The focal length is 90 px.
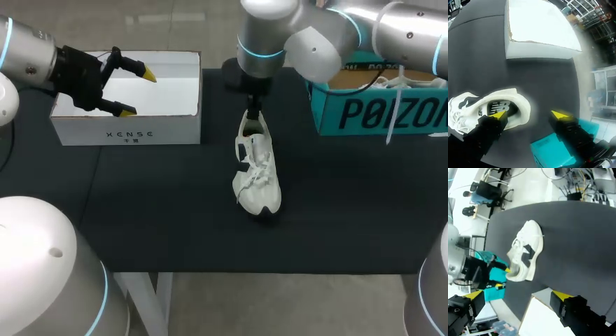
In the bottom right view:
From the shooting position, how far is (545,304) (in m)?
0.254

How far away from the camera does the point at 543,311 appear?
25.4 cm

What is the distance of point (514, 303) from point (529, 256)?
36.4 cm

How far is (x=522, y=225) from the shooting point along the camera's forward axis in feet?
1.675

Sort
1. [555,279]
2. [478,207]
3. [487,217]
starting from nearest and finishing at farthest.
[555,279], [478,207], [487,217]

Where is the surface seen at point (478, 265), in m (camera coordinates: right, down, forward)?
(-0.167, 0.041, 0.254)

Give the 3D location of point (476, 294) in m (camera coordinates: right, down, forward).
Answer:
(-0.058, 0.045, 0.077)

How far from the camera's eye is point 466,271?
22.7cm

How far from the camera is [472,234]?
8.607 ft

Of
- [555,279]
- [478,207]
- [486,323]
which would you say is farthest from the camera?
[478,207]

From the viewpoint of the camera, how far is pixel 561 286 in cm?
32.7

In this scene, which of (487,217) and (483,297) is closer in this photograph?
(483,297)

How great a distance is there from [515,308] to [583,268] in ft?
1.610

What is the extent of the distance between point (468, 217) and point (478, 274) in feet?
10.322

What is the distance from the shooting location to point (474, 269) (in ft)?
0.795

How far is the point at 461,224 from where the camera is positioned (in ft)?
7.479

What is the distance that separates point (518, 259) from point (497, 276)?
0.279 meters

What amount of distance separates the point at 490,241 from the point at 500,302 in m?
2.183

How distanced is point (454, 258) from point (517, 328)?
2348 mm

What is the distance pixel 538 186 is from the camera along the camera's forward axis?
1.406m

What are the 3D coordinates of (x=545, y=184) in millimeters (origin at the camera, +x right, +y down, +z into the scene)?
(287, -1177, 1299)

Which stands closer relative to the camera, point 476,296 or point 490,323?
point 476,296

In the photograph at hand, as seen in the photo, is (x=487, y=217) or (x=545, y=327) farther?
(x=487, y=217)
